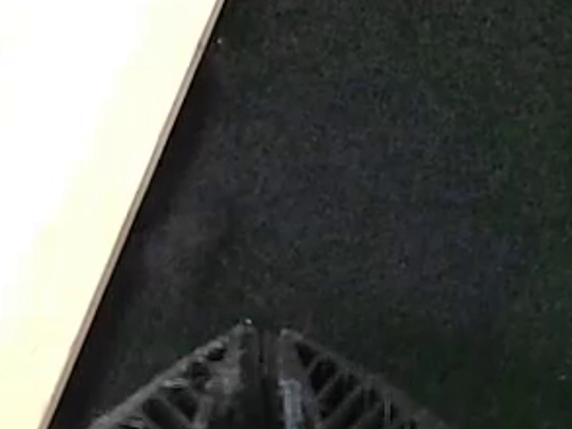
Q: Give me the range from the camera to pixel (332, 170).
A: 15.8cm.
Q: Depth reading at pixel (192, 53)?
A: 15.2cm.
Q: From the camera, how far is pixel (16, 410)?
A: 13.9cm.
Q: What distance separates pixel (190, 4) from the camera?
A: 15.3cm.
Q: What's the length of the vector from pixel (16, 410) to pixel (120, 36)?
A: 6.5cm.
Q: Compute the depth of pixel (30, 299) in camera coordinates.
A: 14.4cm.
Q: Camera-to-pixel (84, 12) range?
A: 15.7cm.
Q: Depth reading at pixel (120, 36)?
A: 15.7cm.
